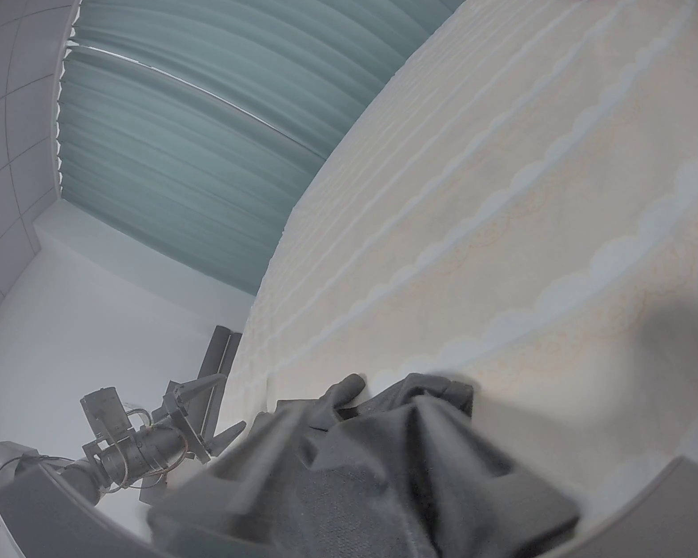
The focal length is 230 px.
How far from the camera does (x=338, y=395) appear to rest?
121mm

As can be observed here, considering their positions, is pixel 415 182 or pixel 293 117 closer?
pixel 415 182

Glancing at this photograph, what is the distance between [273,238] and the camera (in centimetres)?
189.6

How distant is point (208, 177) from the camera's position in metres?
1.481

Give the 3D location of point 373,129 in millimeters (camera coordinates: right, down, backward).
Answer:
(62, -391, -536)

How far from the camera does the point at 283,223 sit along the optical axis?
1.790 metres

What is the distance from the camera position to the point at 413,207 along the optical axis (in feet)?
0.680

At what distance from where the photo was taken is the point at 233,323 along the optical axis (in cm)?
211.2

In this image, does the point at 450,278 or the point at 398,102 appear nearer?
the point at 450,278

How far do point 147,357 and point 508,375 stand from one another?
2607mm

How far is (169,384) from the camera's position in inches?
58.55

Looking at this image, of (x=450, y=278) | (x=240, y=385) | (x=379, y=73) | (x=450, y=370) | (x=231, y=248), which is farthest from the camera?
(x=231, y=248)

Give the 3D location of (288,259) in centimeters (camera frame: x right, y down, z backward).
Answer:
(-17.4, -5.7, -64.8)

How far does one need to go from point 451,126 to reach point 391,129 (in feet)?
0.727

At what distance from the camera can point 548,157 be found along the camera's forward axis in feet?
0.328

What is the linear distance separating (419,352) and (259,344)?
451 mm

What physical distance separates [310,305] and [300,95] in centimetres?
140.1

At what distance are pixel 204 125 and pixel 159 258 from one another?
4.729 ft

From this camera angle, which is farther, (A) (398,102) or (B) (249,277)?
(B) (249,277)

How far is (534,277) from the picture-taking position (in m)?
0.089

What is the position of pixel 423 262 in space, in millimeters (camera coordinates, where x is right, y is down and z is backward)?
(54, -12, -162)

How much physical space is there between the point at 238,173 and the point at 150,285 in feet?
4.484

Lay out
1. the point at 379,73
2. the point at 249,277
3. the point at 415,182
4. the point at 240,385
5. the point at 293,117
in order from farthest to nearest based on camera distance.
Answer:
the point at 249,277 → the point at 293,117 → the point at 379,73 → the point at 240,385 → the point at 415,182
